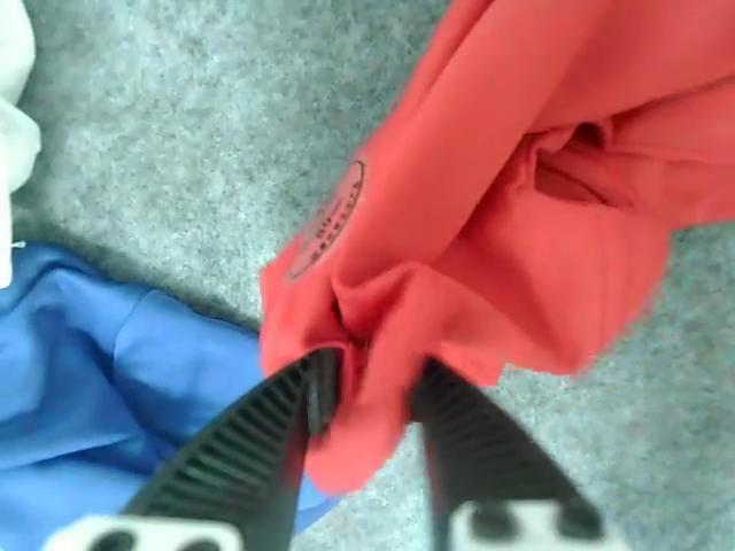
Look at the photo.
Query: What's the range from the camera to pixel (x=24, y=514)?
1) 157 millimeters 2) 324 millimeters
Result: 1
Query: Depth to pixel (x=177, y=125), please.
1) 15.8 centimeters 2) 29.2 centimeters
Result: 1
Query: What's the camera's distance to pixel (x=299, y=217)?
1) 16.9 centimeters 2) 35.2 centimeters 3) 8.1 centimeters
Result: 1
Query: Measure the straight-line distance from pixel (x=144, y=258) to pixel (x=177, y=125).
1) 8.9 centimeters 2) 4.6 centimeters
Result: 2
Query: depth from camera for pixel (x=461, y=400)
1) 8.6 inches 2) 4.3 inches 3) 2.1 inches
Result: 2
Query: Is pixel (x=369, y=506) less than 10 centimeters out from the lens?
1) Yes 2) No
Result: 2
